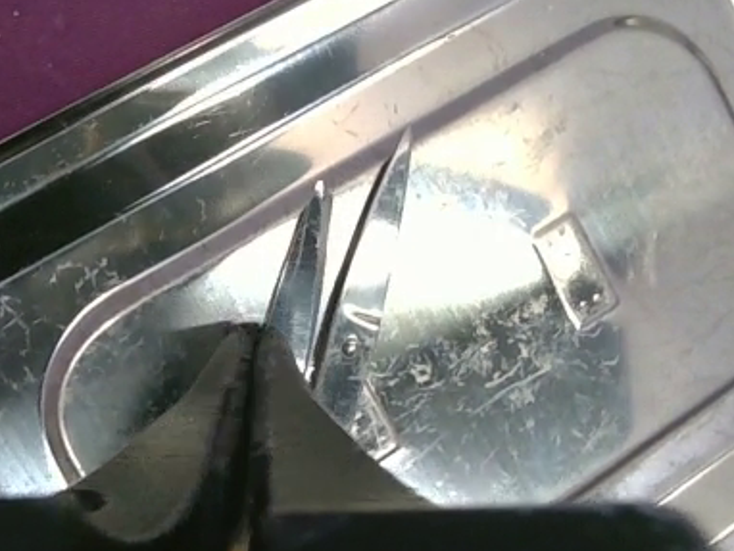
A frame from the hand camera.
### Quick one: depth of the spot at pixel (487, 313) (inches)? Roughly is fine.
7 in

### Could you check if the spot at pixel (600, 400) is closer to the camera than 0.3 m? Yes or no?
yes

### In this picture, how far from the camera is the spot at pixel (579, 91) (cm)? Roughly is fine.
17 cm

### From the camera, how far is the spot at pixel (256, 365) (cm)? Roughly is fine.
12 cm

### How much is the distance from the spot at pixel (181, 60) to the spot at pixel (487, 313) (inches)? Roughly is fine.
3 in

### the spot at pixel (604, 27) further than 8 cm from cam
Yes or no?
yes

